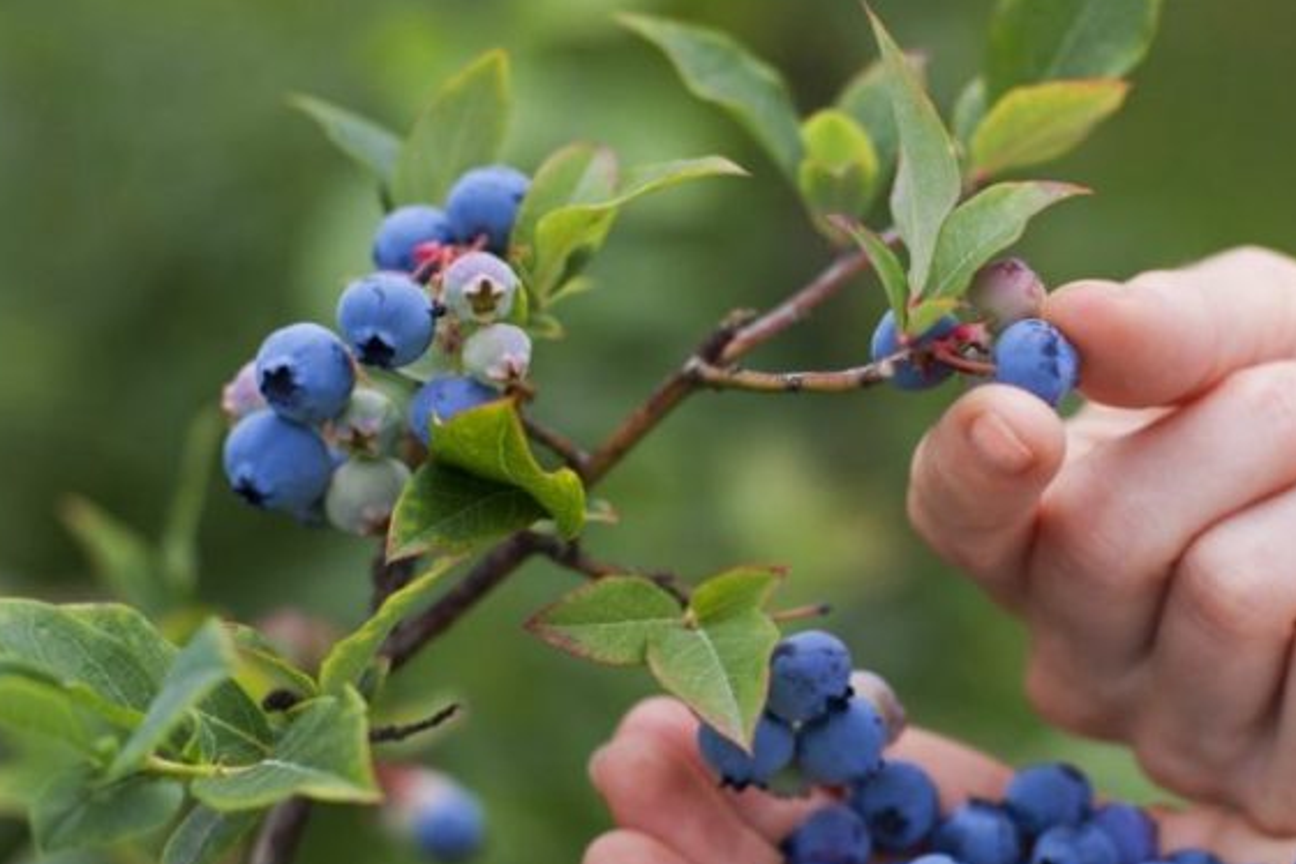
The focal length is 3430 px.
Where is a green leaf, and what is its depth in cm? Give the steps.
Position in the image: (918, 160)
Endpoints: (883, 21), (922, 287)
Size in pixels = √((922 - 883)² + (287 - 21)²) = 269 px
True size ≈ 3.8 cm
Depth = focal length · true size / size in pixels = 3430 · 3.8 / 269 = 48.5 cm
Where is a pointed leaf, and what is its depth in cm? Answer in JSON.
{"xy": [1080, 1], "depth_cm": 55.7}
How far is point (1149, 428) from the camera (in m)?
0.569
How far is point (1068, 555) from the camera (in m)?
0.571
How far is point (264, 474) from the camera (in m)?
0.491
